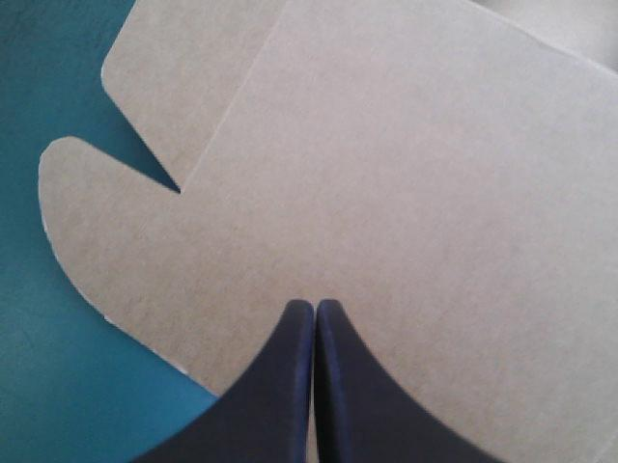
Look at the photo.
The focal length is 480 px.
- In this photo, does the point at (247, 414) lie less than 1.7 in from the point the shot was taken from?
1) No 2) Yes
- 1)
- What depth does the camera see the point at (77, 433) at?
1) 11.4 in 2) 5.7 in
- 1)
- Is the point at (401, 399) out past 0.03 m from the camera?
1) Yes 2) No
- 1)
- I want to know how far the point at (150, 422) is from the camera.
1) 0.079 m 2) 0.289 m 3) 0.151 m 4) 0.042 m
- 2)
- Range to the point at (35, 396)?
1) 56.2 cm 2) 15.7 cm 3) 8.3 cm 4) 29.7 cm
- 4)
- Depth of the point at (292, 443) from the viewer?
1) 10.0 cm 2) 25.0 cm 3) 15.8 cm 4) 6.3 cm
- 4)
